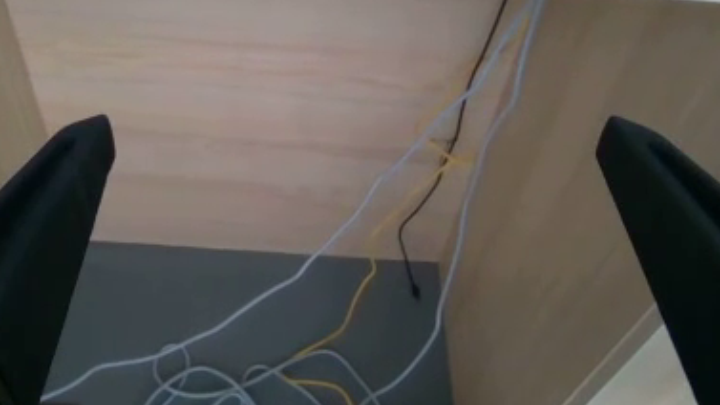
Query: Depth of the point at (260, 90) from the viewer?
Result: 100.0 cm.
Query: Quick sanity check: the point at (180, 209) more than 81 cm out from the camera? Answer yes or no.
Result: Yes.
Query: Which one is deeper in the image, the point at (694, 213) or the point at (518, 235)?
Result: The point at (518, 235).
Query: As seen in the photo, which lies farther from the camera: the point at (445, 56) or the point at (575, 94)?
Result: The point at (445, 56).
